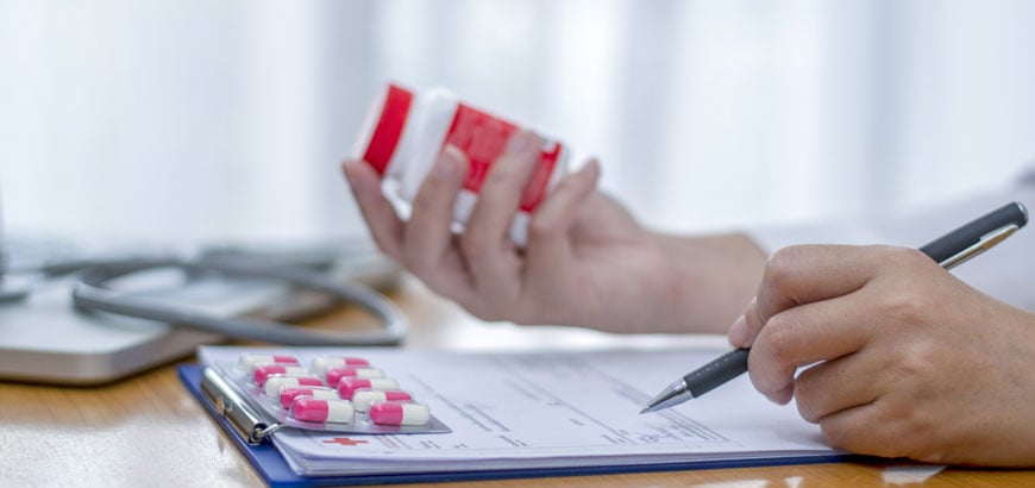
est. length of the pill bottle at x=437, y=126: 0.09 m
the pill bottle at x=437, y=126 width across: 0.05 m
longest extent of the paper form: 0.24 m
